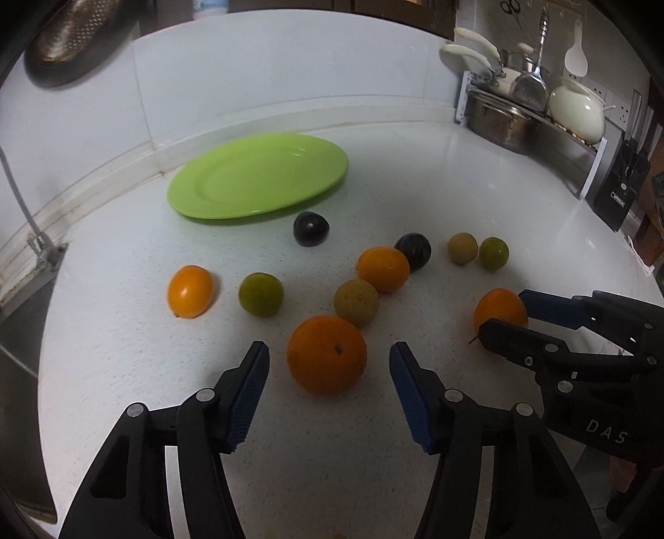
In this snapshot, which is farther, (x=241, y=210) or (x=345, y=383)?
(x=241, y=210)

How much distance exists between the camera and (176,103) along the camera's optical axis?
0.880 feet

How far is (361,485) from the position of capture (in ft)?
0.317

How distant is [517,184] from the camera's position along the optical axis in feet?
1.053

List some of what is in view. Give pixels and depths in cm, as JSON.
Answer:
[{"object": "plate", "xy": [257, 180], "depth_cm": 27.0}]

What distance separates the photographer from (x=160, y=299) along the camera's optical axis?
0.553 ft

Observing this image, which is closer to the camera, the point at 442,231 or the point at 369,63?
the point at 442,231

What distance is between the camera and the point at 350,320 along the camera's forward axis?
146 mm

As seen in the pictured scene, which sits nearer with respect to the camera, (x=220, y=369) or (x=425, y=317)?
(x=220, y=369)

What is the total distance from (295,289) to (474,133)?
0.647m

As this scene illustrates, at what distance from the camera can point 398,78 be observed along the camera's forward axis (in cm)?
40.9

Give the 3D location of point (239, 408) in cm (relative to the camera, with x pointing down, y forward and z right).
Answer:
(4.2, 7.3, -2.9)

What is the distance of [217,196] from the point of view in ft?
0.819

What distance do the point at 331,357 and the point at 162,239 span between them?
213 millimetres

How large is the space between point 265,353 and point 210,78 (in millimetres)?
409

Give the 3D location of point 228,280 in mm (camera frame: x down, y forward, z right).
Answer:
(0, 181, -75)

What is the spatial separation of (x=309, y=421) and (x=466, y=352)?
10.6 centimetres

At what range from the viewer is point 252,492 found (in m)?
0.092
